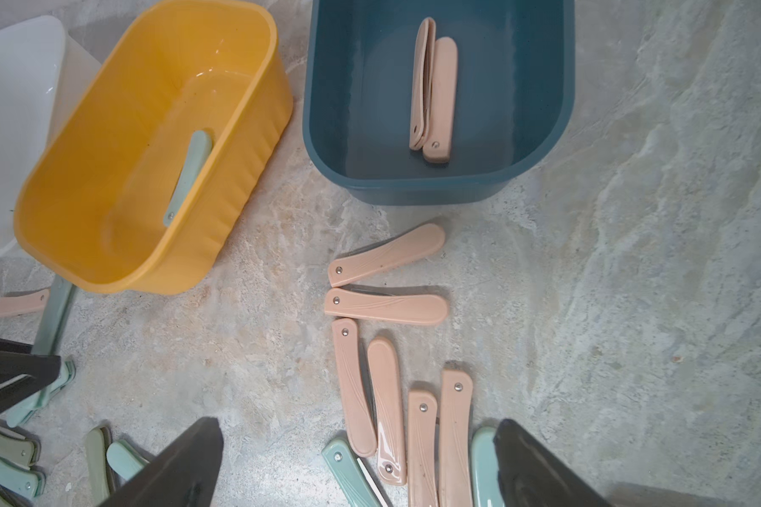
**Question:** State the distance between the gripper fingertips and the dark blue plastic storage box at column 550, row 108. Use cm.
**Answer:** 20.0 cm

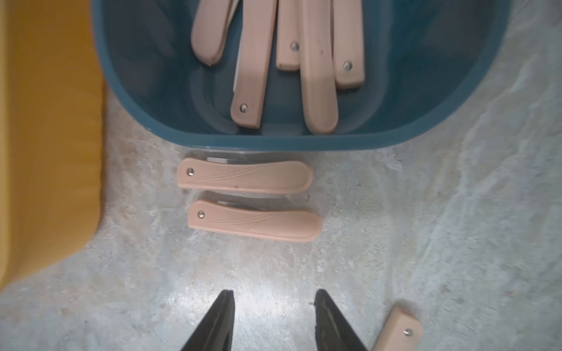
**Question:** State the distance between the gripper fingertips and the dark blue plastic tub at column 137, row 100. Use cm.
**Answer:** 10.8 cm

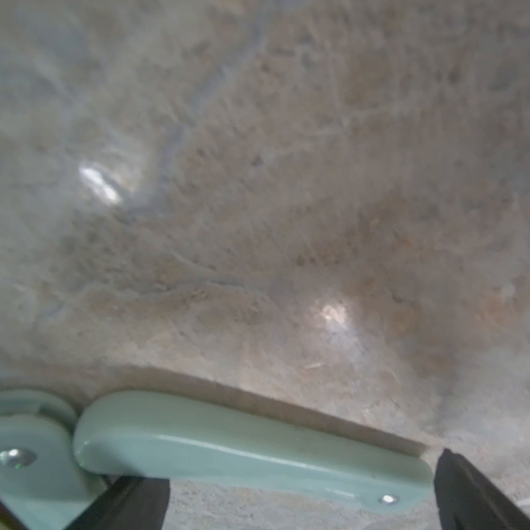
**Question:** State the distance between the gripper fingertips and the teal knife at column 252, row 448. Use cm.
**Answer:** 2.6 cm

